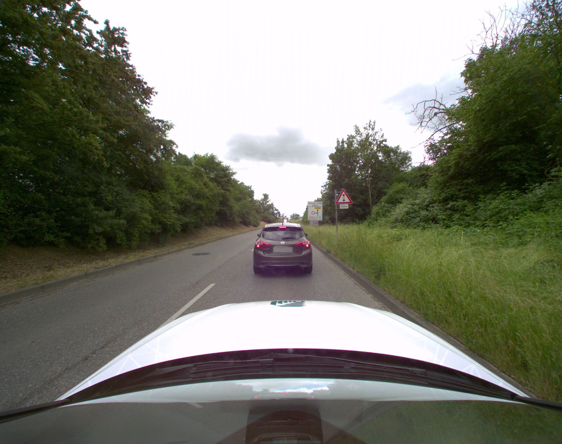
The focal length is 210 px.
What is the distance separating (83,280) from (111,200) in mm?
4329

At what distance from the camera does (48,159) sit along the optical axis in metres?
6.47

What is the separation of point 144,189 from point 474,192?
62.6 feet

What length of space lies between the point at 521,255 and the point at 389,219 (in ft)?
41.8

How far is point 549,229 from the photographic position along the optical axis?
543 cm

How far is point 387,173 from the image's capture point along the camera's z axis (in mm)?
30312

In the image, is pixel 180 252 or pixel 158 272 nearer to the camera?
pixel 158 272

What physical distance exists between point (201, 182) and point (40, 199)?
35.0ft

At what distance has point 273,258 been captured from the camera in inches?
227

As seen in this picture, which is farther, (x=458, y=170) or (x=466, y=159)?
(x=458, y=170)

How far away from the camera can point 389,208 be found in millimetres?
21117

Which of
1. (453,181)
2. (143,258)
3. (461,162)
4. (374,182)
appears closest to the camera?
(143,258)

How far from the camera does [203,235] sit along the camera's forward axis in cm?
1877

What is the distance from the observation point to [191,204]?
48.4 ft

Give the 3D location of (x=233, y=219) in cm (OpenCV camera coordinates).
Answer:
(-751, -17, 3081)

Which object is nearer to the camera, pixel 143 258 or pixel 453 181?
pixel 143 258

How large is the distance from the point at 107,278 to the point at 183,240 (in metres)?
8.93

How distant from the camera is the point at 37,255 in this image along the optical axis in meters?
6.52

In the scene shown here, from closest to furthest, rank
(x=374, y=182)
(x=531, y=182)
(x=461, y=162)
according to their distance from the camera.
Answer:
(x=531, y=182) < (x=461, y=162) < (x=374, y=182)

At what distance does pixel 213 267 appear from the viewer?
7127 mm

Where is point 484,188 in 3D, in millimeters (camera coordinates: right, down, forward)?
(11148, -1779, 11744)

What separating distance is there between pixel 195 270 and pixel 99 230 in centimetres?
432

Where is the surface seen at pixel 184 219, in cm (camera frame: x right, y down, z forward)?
(-603, -9, 1264)
